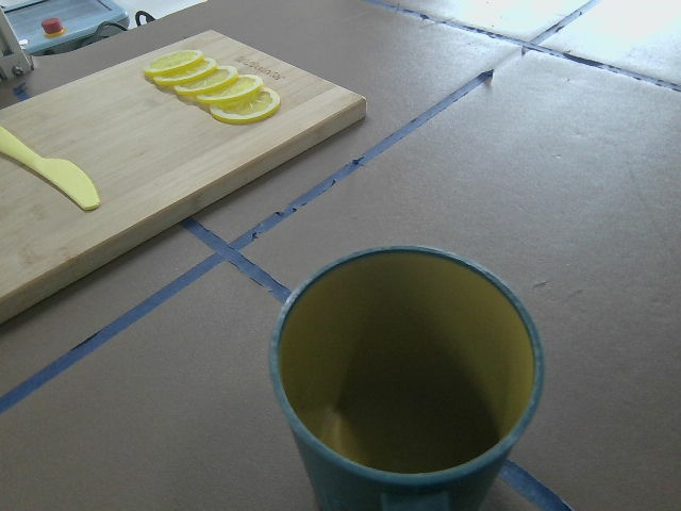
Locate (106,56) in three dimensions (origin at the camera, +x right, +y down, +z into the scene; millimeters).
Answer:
(-257, -221, 542)

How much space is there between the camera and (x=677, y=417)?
225 mm

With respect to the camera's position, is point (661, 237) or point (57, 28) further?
point (57, 28)

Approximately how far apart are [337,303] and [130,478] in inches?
5.02

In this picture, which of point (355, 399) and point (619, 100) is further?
point (619, 100)

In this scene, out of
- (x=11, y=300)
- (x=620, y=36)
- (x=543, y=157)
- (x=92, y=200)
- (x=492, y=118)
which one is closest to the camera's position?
(x=11, y=300)

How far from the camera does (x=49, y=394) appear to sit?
253 millimetres

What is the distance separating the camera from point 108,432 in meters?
0.236

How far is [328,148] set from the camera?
39.4cm

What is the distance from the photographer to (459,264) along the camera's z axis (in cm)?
17.4

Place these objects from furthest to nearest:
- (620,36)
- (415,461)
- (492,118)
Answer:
(620,36) > (492,118) > (415,461)

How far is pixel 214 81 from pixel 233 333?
265 millimetres

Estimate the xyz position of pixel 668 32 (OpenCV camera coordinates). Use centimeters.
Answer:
(34.0, -23.5, 51.0)

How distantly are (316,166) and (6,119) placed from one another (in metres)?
0.280

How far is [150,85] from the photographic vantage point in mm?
459

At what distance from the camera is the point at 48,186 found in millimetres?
355

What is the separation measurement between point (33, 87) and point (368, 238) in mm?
408

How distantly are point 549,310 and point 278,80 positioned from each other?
1.028ft

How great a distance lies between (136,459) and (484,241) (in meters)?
0.228

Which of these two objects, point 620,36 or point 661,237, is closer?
point 661,237

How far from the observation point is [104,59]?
538mm

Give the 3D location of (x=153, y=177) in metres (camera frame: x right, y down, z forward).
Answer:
(-0.135, -0.058, 0.357)

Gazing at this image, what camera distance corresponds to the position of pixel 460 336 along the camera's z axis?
195 mm
